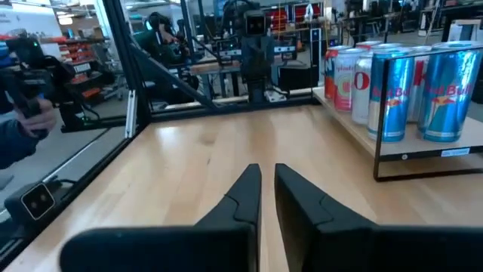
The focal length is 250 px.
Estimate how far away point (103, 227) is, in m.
0.352
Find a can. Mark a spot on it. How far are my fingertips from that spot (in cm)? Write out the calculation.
Where the fingertips would meet: pixel (265, 177), depth ≈ 10.9 cm
Can: pixel (453, 66), depth ≈ 30.6 cm
Forward = object depth - fingertip depth = 30.6 - 10.9 = 19.7 cm
Right of the fingertips ≈ 25.7 cm
Down from the fingertips ≈ -10.4 cm
Straight-line distance = √(forward² + right² + down²) = √(19.7² + 25.7² + (-10.4)²) = 34.0 cm
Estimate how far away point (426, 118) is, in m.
0.353
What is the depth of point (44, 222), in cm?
37.1
